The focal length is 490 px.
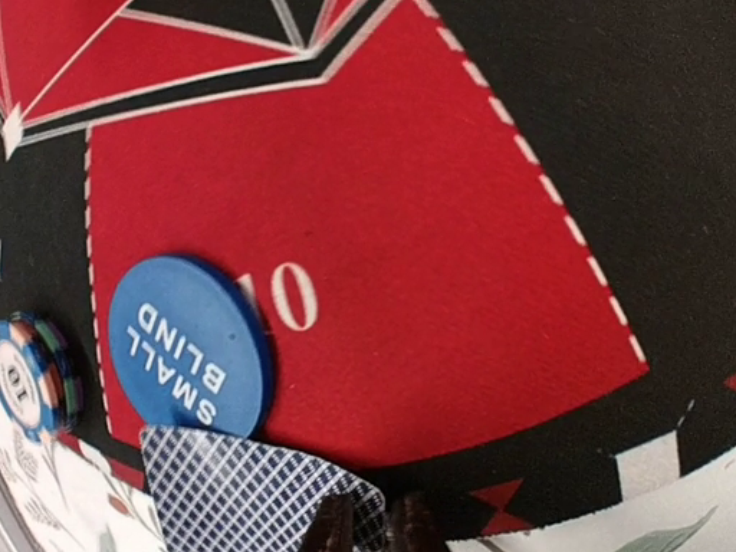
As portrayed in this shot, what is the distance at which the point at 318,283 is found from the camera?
9.2 cm

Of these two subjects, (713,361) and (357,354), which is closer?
(713,361)

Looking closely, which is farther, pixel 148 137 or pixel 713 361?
pixel 148 137

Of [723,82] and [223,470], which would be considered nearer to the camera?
[723,82]

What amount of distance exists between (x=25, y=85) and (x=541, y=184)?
0.148 meters

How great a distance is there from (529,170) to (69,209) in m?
0.116

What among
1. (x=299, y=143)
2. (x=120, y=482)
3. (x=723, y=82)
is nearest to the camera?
(x=723, y=82)

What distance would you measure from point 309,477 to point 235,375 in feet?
0.088

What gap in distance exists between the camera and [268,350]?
0.098m

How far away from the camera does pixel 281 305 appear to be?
0.096 meters

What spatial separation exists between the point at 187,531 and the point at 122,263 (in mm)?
70

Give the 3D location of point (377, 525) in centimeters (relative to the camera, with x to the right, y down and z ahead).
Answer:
(0.2, 4.4, 7.8)

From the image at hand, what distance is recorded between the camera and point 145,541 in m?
0.137

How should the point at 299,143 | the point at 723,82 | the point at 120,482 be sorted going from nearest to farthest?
1. the point at 723,82
2. the point at 299,143
3. the point at 120,482

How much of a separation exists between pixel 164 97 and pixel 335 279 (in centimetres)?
5.7

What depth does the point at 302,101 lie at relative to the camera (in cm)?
8.7

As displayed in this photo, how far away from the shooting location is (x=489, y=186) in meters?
0.078

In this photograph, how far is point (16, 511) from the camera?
201 mm

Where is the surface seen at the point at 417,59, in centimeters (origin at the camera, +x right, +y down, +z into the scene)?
(0.9, -3.7, 7.8)

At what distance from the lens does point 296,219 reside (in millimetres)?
91

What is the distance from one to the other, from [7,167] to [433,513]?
15.9cm

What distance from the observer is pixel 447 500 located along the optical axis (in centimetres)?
9.1

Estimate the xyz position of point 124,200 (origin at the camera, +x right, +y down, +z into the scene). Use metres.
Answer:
(-0.059, -0.018, 0.108)
